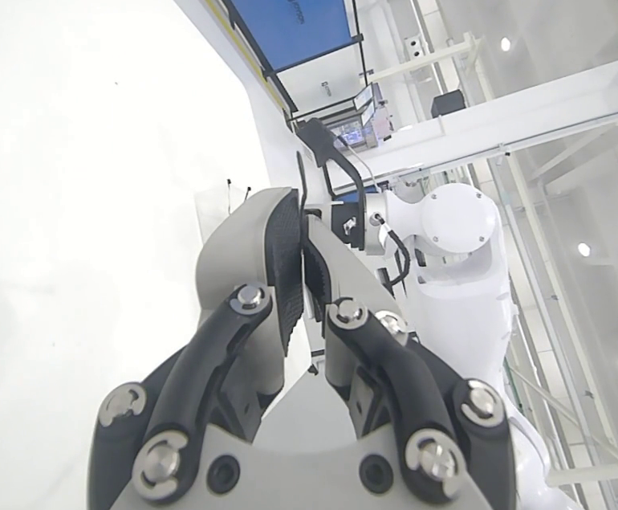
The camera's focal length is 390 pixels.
Distance of the spot at (485, 266) from the lens?
[A] 3.7 inches
[B] 5.9 inches
[C] 9.6 inches
[D] 15.4 inches
=> D
Distance of the spot at (520, 237) from the lens?
[A] 284.3 inches
[B] 174.1 inches
[C] 106.6 inches
=> B
Distance of the spot at (487, 361) from the lens?
[A] 8.7 inches
[B] 57.6 inches
[C] 30.7 inches
[D] 16.4 inches
=> D
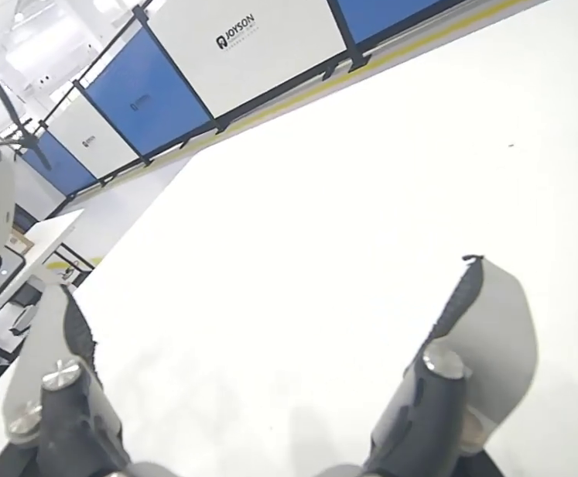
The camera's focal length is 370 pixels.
Distance of the spot at (376, 94) from the lens?
[A] 1.8 inches
[B] 3.9 inches
[C] 17.2 inches
[D] 8.2 inches
=> C
Distance of the spot at (356, 8) from the lens?
[A] 85.7 inches
[B] 40.0 inches
=> A
Distance of the spot at (176, 101) from the lens?
[A] 119.8 inches
[B] 210.5 inches
=> A
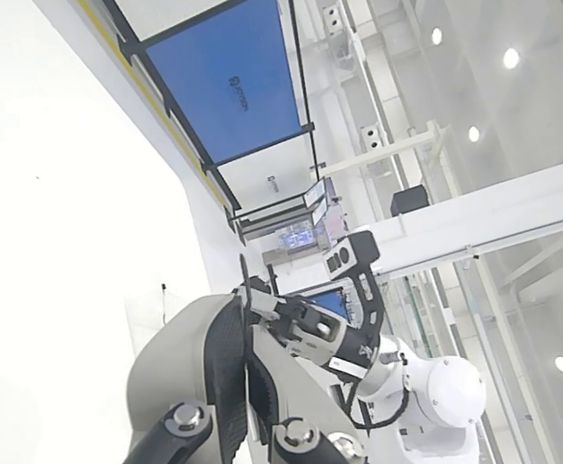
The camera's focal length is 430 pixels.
Distance of the spot at (473, 306) from the lens?
[A] 294.4 inches
[B] 178.6 inches
=> B
Distance of the spot at (149, 450) from the lens?
[A] 0.9 inches
[B] 2.9 inches
[C] 1.6 inches
[D] 5.3 inches
=> B
Distance of the spot at (205, 101) from the lens?
[A] 221.5 inches
[B] 65.6 inches
[C] 120.5 inches
=> C
